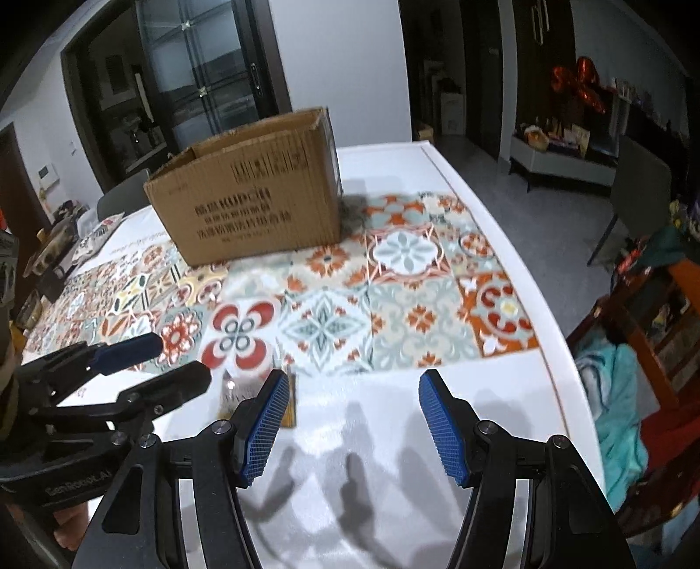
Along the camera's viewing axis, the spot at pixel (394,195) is 394 mm out.
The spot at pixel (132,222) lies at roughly 602 mm from the camera.
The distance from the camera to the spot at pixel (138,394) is 82 mm.
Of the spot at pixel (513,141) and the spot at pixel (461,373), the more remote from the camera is the spot at pixel (513,141).
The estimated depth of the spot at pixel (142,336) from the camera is 144 mm.
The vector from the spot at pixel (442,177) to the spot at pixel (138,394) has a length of 497 mm.
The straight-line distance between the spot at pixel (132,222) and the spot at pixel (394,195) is 785 mm.
